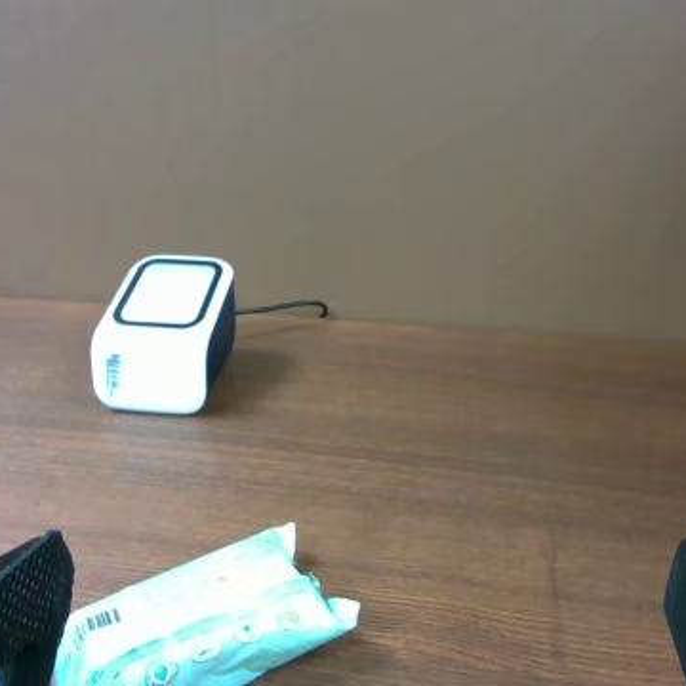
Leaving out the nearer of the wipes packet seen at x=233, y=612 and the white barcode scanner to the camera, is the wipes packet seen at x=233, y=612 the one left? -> no
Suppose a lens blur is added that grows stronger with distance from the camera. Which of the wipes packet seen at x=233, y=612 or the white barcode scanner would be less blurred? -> the wipes packet
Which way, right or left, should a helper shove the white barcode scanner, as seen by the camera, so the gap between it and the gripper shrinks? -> right
